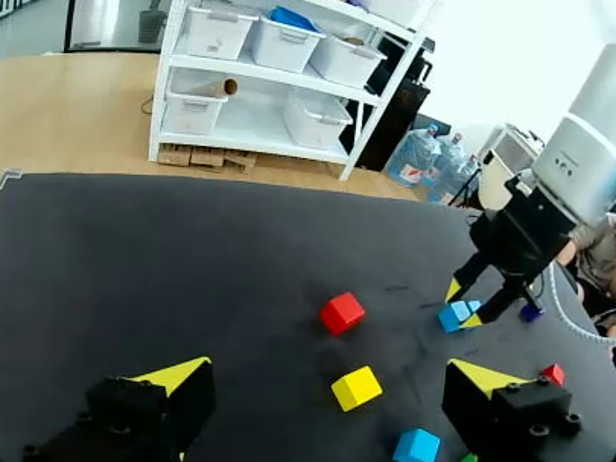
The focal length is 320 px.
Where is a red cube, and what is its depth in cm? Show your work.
Location: (341, 312)
Opposite edges: (324, 324), (357, 302)
Size in pixels = √((357 − 324)² + (324 − 302)²) = 40 px
Actual size ≈ 4.1 cm
Depth = focal length × actual size / size in pixels = 320 × 4.1 / 40 = 32.8 cm
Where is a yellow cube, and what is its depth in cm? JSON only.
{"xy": [355, 388], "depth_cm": 26.6}
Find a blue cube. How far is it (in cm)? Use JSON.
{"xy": [415, 452], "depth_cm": 24.0}
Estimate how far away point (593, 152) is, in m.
0.208
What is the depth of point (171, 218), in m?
0.343
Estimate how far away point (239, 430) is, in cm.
22.9
